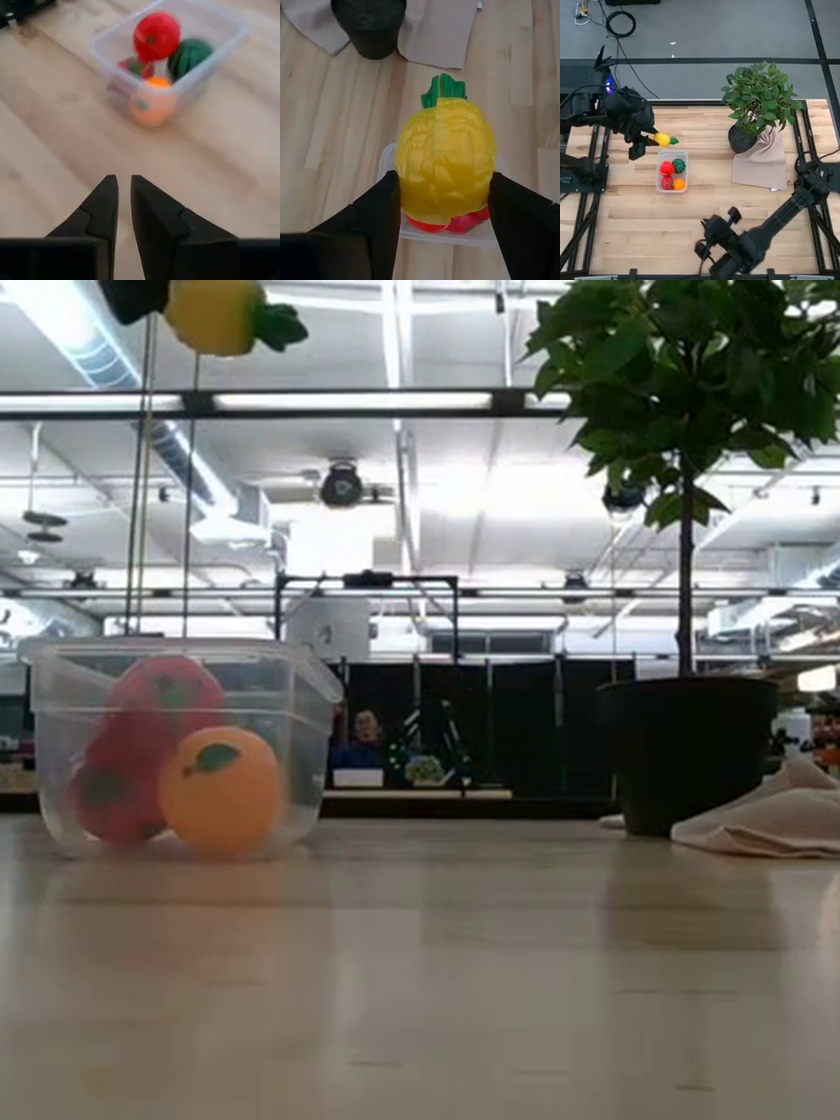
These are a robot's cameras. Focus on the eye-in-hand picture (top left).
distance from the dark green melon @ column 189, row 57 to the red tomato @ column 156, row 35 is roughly 2 inches
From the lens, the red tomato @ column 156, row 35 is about 12 inches away.
